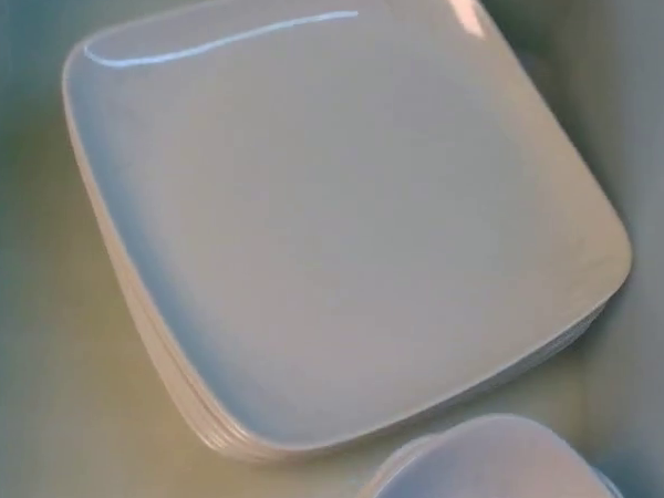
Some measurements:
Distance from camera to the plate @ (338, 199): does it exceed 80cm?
no

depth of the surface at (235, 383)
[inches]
I'd say 17in.

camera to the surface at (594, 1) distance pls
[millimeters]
Its depth is about 573mm.

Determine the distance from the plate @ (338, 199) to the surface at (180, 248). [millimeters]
Somewhere around 81mm.

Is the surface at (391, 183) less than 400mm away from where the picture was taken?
no

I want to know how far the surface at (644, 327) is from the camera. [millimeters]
Around 483mm.

